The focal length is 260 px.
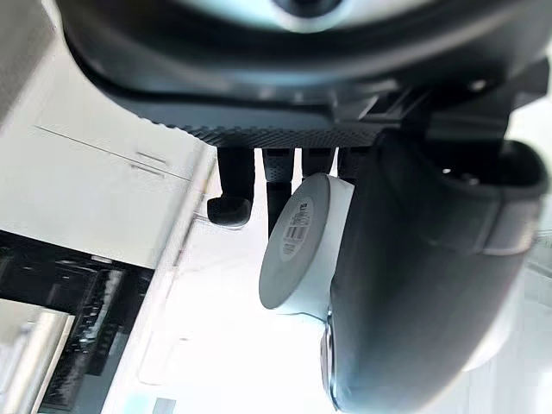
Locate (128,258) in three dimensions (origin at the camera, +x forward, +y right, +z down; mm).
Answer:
(1095, -673, 169)

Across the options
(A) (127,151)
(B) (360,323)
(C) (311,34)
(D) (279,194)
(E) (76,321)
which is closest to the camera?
(C) (311,34)

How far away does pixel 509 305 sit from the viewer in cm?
7.3

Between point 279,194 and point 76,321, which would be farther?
point 76,321

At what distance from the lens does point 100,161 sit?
1113 mm

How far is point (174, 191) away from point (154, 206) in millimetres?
108

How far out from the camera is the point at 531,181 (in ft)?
0.14

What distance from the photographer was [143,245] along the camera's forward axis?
3.671ft

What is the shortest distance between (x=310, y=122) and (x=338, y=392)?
7.4 cm

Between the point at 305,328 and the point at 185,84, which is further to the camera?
the point at 305,328

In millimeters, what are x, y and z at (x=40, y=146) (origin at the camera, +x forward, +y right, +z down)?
(1052, -1015, -293)

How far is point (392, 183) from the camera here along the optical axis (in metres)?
0.05

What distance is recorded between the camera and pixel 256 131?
3.07 inches

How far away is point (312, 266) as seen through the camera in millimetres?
85

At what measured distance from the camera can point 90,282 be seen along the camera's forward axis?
103.6cm

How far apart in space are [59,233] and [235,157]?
1271 mm

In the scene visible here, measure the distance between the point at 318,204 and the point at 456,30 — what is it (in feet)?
0.20

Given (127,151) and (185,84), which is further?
(127,151)

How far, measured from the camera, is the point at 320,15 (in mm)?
38

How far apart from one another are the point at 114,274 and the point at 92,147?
0.55 metres

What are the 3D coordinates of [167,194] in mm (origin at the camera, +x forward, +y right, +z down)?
(1177, -547, -108)

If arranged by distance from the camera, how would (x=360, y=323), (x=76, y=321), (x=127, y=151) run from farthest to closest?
(x=127, y=151) → (x=76, y=321) → (x=360, y=323)
